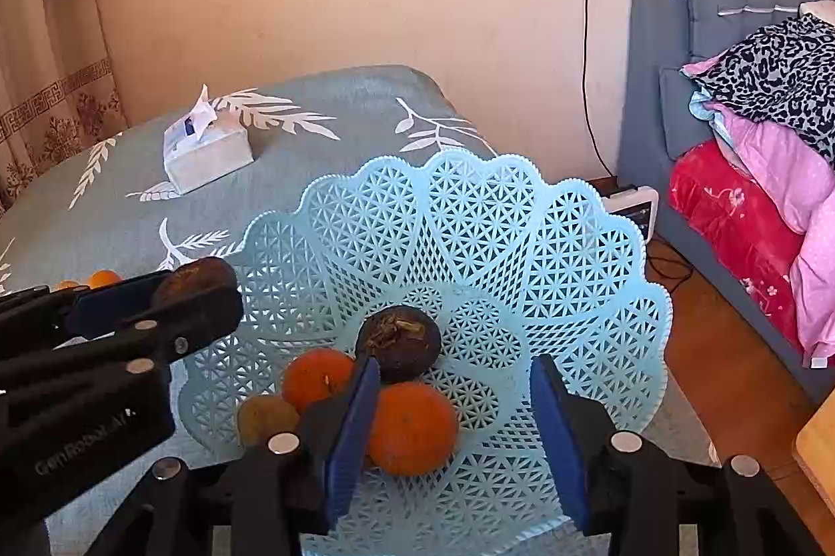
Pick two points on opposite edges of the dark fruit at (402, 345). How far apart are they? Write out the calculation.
True size ~ 3.8 cm
Edges: (370, 316), (428, 369)
Size in the image = sqrt((428 - 370)**2 + (369 - 316)**2) = 79 px
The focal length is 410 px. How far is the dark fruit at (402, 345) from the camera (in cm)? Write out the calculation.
Depth = focal length * true size / size in the image = 410 * 3.8 / 79 = 19.7 cm
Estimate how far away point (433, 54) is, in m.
1.122
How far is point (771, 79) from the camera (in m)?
0.889
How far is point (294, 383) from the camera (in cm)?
16.1
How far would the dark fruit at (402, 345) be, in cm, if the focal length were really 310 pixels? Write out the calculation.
Depth = focal length * true size / size in the image = 310 * 3.8 / 79 = 14.9 cm
